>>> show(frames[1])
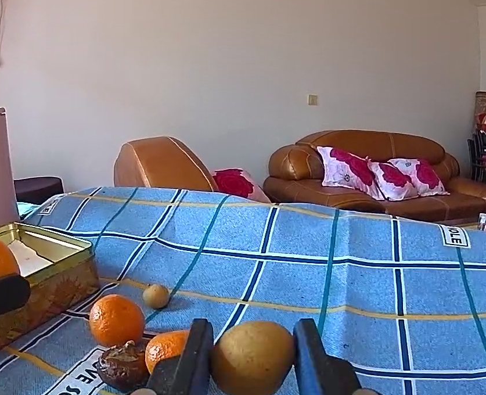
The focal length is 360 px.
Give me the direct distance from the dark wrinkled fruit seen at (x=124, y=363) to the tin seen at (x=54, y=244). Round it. Around 25 centimeters.
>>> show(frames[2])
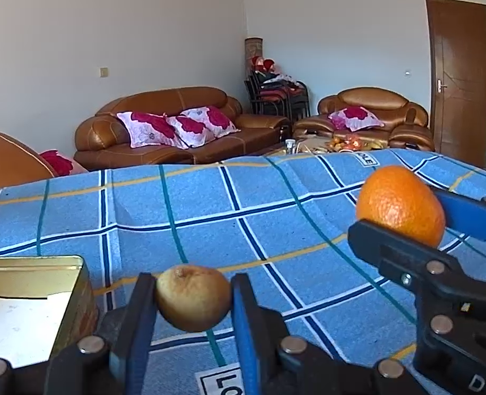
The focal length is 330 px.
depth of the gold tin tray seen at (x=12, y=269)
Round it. Depth: 23 centimeters.
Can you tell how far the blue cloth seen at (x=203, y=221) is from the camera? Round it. About 36 centimeters from the camera.
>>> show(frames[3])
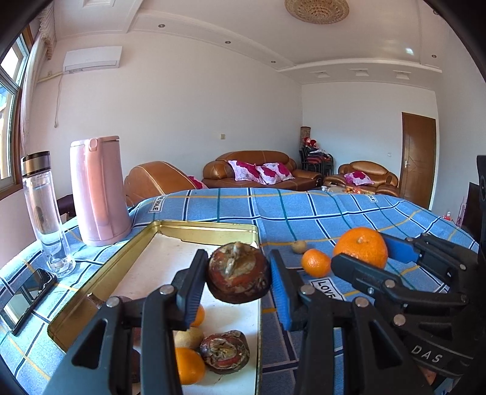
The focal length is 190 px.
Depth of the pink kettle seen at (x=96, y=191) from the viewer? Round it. Its depth is about 25 centimeters.
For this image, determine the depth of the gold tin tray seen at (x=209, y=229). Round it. The camera is 32 centimeters from the gold tin tray seen at (x=209, y=229).
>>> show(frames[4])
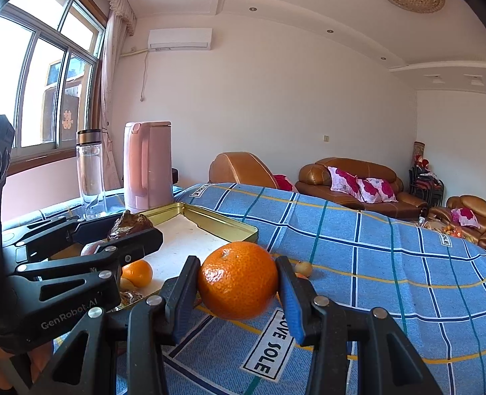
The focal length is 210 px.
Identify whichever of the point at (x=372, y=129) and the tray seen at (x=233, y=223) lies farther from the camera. I'd go with the point at (x=372, y=129).
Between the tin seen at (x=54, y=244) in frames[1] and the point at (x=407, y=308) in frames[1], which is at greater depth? The tin seen at (x=54, y=244) in frames[1].
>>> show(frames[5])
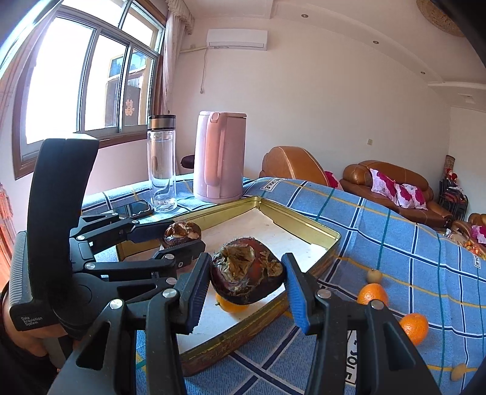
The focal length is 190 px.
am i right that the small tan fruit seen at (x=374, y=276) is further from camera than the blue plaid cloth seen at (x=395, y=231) Nope
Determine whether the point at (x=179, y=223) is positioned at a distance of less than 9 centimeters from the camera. Nope
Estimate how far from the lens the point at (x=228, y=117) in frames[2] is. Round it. Estimated at 347 centimeters.
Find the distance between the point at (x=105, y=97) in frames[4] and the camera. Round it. Somewhere near 169 centimeters.
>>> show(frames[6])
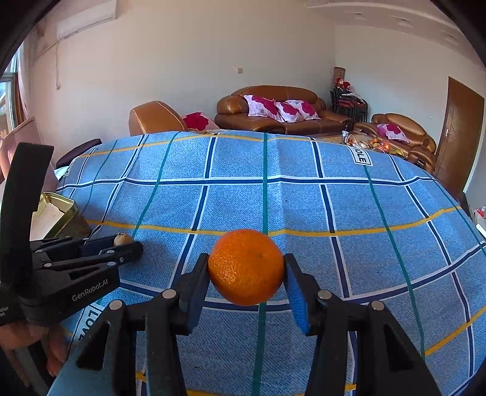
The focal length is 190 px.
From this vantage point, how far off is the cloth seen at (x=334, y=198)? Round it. 22 centimeters, roughly.
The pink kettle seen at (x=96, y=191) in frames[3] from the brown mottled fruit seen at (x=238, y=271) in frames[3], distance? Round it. Roughly 29 centimeters in a straight line.
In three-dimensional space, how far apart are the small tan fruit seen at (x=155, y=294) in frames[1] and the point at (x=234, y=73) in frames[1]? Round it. Just about 260 centimeters.
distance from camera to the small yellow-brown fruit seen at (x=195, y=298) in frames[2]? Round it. About 10 centimeters from the camera.
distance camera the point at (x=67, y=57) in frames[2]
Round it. I'd estimate 225 centimeters.
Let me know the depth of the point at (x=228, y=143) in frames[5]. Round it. Depth: 41 centimeters.
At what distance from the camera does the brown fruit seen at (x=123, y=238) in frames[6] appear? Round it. 16 centimeters or so.
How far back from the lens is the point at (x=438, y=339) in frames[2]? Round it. Close to 7 centimeters.
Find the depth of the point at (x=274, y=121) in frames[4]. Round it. The camera is 255 centimeters from the point at (x=274, y=121) in frames[4].
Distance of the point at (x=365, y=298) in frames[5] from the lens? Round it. Around 17 centimeters.
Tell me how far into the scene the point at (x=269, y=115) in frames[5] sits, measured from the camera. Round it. Its depth is about 224 centimeters.
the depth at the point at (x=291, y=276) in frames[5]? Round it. Approximately 10 centimeters.
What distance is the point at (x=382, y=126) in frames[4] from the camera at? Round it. Somewhere near 286 centimeters.
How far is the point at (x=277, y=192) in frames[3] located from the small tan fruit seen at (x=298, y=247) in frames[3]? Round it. Estimated: 19 centimeters.
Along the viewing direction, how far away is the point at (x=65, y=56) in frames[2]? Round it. Maybe 223 centimeters.
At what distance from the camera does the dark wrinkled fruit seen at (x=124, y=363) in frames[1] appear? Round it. Roughly 22 centimeters from the viewpoint.
